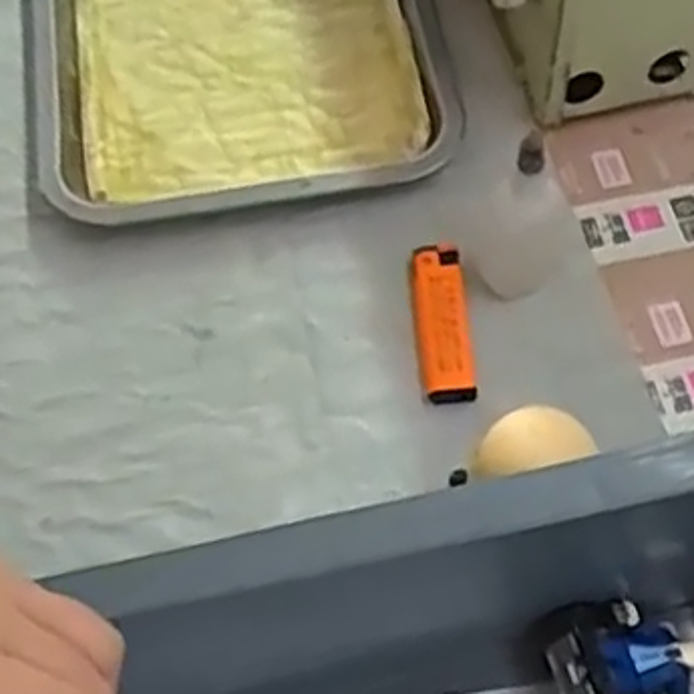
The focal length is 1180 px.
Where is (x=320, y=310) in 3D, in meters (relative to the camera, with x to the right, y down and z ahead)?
(-0.012, -0.017, 0.568)

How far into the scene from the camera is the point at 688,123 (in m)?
0.611

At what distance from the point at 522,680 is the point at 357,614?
7.0 centimetres

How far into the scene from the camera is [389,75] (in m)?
0.621

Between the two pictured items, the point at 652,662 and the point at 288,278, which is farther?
the point at 288,278

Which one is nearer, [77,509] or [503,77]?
[77,509]

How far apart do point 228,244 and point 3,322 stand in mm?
111

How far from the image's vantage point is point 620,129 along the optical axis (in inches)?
23.94

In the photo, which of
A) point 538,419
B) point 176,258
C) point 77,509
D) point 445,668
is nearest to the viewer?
point 538,419

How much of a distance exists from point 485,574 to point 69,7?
39.8 centimetres

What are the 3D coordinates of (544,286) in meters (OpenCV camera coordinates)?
(0.096, -0.029, 0.567)

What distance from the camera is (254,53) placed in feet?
2.128

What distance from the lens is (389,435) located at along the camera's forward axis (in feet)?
1.768

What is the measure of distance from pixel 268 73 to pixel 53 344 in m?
0.191

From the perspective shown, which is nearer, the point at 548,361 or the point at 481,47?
the point at 548,361

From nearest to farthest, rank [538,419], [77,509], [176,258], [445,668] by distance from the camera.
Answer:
[538,419] → [445,668] → [77,509] → [176,258]

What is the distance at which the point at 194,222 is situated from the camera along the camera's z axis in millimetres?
592

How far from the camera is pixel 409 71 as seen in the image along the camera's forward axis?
0.613 meters

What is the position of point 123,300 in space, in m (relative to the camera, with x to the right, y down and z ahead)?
(-0.106, -0.022, 0.575)

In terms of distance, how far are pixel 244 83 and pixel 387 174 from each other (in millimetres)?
108

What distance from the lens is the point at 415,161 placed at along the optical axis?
58.3 centimetres

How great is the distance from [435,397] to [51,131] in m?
0.240

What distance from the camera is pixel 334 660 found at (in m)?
0.471
